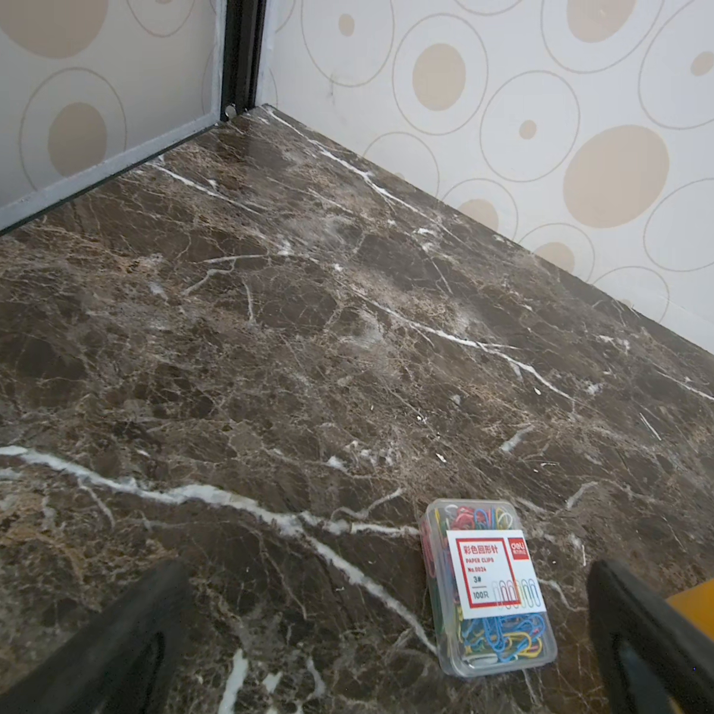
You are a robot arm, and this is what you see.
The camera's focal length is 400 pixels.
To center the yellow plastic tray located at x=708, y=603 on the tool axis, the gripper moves 16 centimeters to the right and 10 centimeters down.
